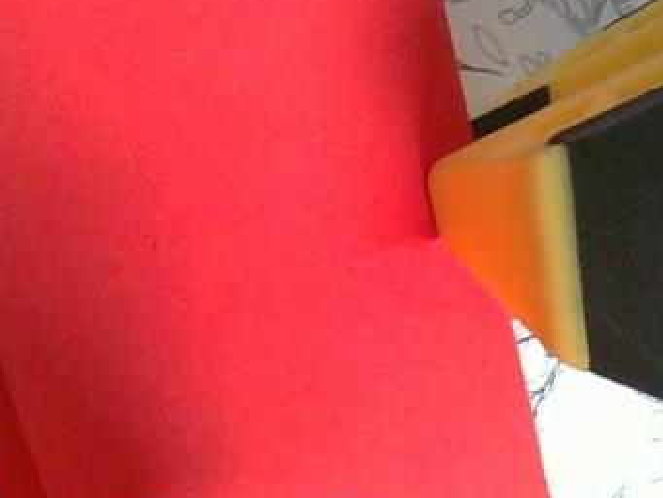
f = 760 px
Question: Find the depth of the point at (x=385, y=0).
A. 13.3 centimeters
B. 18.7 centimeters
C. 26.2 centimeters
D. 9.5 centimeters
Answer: A.

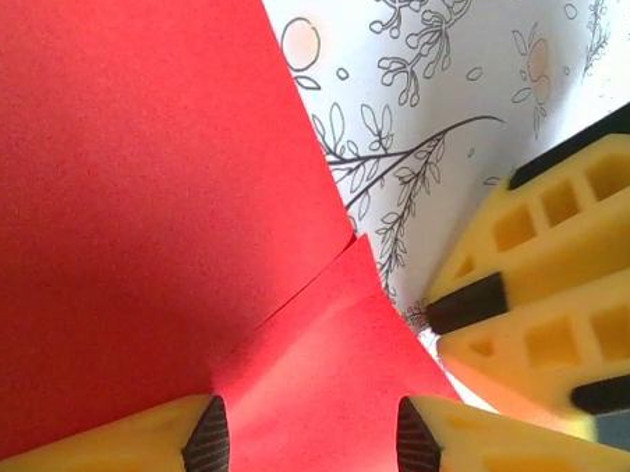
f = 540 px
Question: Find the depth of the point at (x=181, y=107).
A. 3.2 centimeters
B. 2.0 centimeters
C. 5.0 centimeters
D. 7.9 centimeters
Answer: D.

